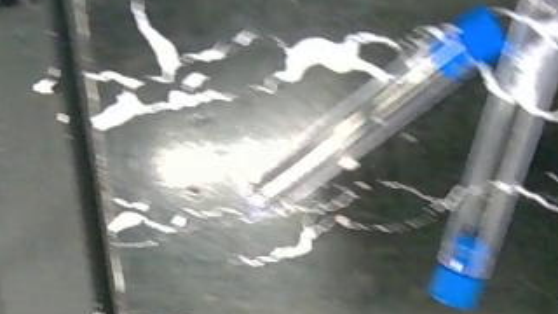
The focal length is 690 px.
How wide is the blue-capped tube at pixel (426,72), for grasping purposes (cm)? 1.5
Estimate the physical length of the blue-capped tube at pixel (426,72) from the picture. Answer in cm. 8.6
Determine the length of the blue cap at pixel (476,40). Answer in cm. 1.8
